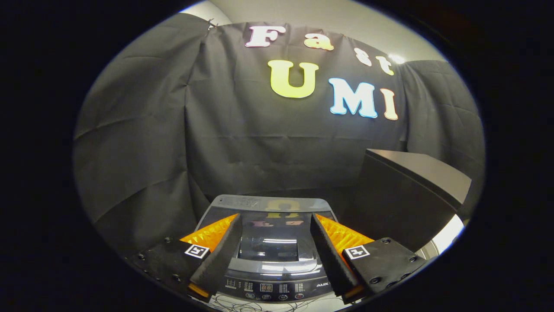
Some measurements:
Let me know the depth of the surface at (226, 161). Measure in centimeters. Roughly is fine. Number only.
77
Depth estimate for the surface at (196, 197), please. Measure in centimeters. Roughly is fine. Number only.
72
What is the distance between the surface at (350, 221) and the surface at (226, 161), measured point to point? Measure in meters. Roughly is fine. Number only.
0.70
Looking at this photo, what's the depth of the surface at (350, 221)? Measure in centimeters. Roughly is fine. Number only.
37
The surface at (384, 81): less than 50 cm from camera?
no
